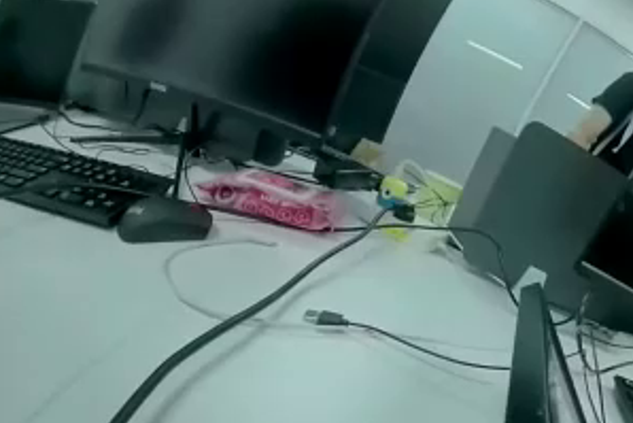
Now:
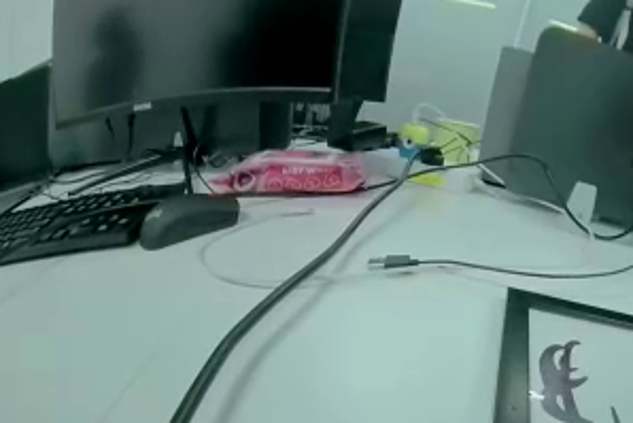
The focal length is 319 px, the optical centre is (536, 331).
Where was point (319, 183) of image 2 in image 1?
[290, 217]
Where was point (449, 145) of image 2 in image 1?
[424, 203]
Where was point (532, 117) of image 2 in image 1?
[500, 201]
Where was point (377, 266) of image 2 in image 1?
[311, 320]
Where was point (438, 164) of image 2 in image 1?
[408, 221]
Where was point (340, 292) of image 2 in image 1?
[271, 339]
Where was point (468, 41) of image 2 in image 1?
[484, 96]
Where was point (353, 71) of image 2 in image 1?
[354, 111]
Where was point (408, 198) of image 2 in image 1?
[371, 248]
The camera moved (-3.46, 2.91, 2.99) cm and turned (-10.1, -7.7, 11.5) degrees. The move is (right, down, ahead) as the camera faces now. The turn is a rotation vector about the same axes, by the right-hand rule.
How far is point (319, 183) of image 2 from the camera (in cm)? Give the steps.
Match in image 1: (290, 217)
Lens distortion: too large to triangulate
Estimated depth ≈ 29.3 cm
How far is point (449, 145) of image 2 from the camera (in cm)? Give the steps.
Match in image 1: (424, 203)
Lens distortion: too large to triangulate
Estimated depth ≈ 55.4 cm
